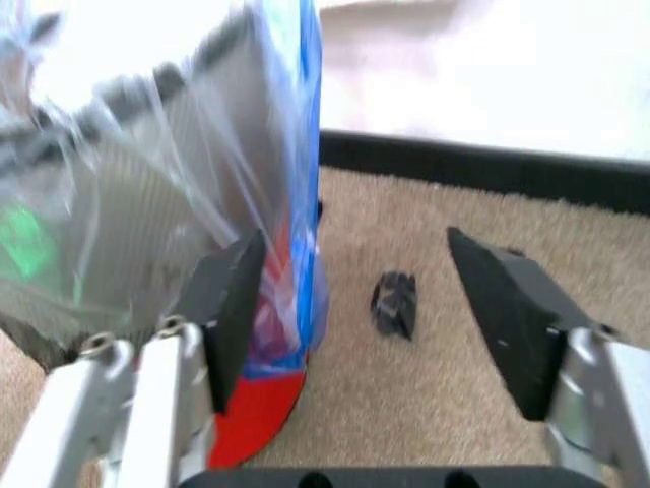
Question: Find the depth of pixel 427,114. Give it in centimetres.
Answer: Around 43.8 centimeters

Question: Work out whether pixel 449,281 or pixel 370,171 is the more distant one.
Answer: Pixel 370,171

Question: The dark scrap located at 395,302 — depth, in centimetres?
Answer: Around 37.0 centimeters

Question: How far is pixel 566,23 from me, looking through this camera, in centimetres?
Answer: Around 32.3 centimeters

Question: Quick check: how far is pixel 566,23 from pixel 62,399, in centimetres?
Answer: Around 43.5 centimeters

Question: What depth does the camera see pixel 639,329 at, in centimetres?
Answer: Around 30.0 centimeters

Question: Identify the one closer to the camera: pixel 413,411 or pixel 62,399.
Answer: Pixel 62,399

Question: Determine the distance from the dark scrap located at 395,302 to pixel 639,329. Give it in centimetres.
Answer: Around 22.1 centimeters

